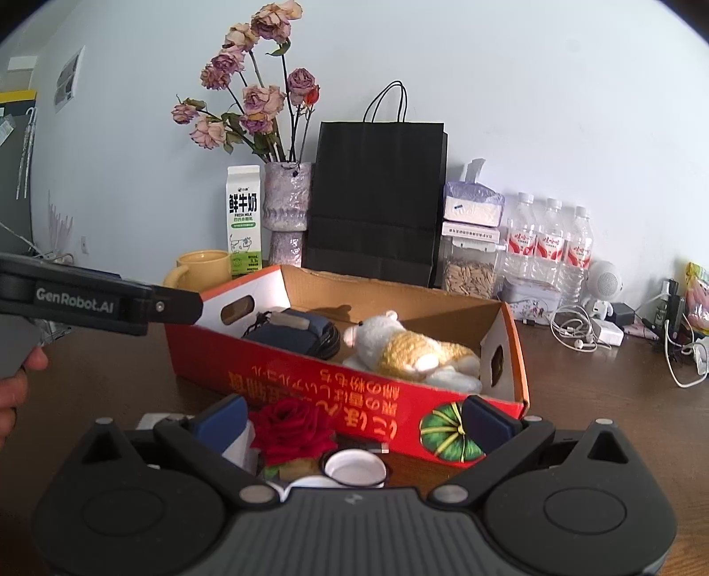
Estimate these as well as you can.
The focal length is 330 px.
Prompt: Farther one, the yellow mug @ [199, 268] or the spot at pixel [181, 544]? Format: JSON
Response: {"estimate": "yellow mug @ [199, 268]"}

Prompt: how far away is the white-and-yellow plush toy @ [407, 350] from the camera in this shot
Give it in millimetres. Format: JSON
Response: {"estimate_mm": 273}

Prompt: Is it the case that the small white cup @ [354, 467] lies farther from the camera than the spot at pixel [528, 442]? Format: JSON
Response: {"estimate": true}

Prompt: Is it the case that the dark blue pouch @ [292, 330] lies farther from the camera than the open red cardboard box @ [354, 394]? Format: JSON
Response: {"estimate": true}

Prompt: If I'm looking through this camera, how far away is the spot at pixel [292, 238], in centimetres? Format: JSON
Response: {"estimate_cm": 67.9}

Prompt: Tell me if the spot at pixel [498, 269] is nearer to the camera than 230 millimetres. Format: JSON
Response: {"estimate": false}

